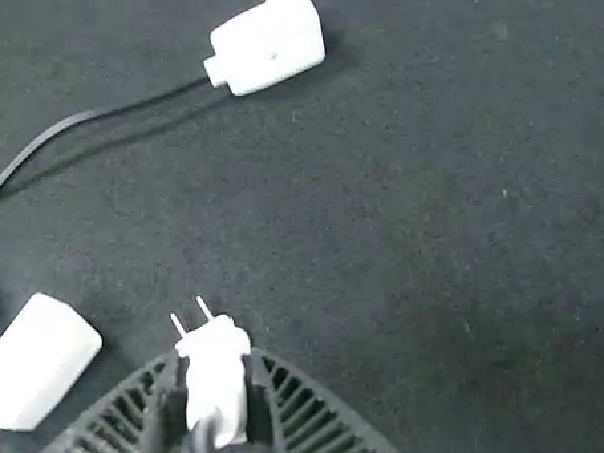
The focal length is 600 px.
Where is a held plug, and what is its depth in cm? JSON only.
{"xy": [213, 381], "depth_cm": 12.3}
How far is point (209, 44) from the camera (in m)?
0.31
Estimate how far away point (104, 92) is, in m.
0.32
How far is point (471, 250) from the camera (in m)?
0.23
